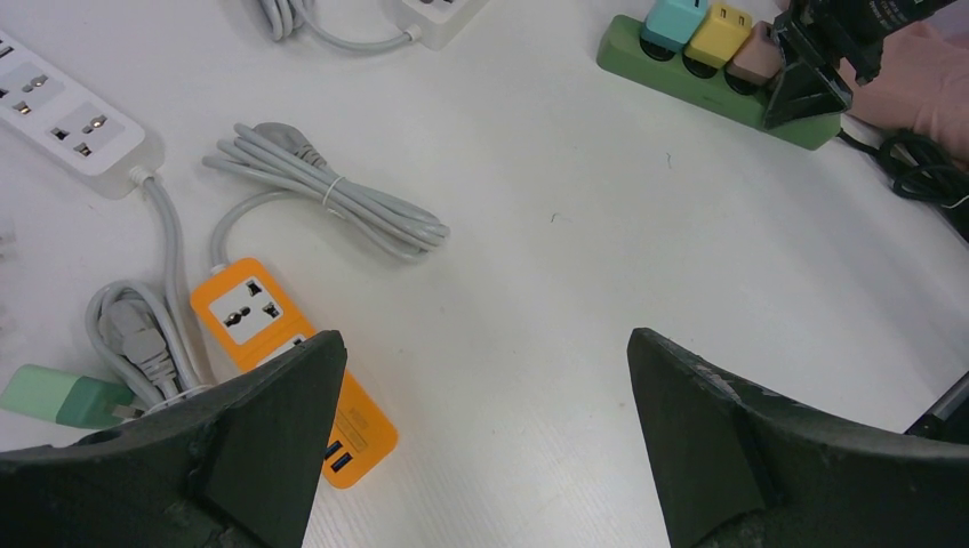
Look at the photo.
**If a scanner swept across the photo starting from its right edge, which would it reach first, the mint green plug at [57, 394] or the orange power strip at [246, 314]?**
the orange power strip

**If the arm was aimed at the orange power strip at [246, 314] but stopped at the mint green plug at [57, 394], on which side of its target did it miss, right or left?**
left

